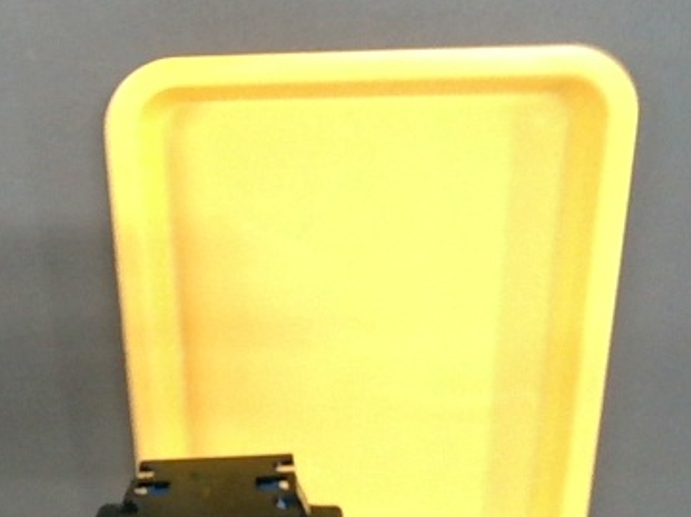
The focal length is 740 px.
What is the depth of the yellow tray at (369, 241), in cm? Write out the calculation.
Actual span ≈ 26.4 cm
Edge pixels: (124, 336), (610, 322)
Span in the image = √((610 − 124)² + (336 − 322)²) = 486 px
Depth = focal length × actual span ÷ span in the image = 740 × 26.4 ÷ 486 = 40.2 cm
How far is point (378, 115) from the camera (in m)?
0.392
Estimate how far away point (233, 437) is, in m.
0.458
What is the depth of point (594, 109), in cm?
36.9
